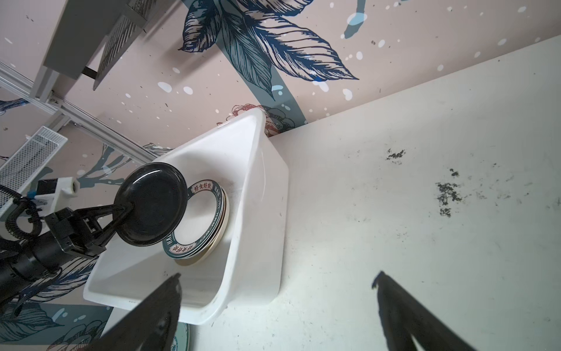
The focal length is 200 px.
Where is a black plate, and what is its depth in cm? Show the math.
Location: (155, 187)
Endpoints: (147, 163), (155, 243)
Size in the image = sqrt((155 - 147)^2 + (243 - 163)^2) = 80 px
True size ≈ 15.2 cm
Distance from the camera = focal length * true size / size in the image = 200 * 15.2 / 80 = 38.0 cm
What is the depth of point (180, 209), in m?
0.370
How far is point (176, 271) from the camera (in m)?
0.496
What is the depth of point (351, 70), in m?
0.397
